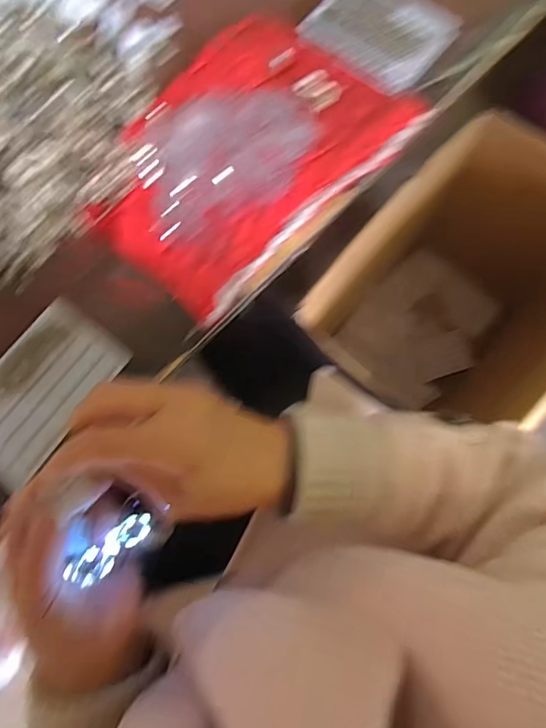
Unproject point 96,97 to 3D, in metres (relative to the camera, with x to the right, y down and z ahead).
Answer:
(-0.176, -0.268, 0.409)

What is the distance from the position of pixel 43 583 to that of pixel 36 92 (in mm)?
384

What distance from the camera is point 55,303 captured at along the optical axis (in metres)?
0.403

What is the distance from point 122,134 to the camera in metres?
0.417

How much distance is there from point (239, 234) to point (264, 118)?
0.133 meters

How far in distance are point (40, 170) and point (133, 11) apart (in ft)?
0.823

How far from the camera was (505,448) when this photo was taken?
0.982 feet

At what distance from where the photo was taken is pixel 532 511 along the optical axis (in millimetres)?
272

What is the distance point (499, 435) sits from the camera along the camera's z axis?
1.001 feet

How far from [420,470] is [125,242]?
1.046 feet

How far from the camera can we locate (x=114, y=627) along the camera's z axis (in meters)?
0.299

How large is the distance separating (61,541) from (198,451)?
102 millimetres

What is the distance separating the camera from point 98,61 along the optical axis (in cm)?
41.0

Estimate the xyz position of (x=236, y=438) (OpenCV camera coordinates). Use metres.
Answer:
(-0.020, 0.038, 0.253)

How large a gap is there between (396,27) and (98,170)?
342mm

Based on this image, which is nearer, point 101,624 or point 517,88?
point 101,624

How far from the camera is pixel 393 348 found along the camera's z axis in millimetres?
1104

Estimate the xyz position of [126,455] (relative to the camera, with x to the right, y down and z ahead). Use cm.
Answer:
(-7.6, 4.5, 24.2)

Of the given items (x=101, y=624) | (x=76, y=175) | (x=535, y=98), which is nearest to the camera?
(x=101, y=624)

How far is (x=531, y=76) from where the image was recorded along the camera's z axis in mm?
1168

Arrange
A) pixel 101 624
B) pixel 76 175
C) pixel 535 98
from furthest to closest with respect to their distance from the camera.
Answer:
pixel 535 98 → pixel 76 175 → pixel 101 624

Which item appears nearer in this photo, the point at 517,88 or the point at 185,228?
the point at 185,228

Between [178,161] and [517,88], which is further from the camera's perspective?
[517,88]
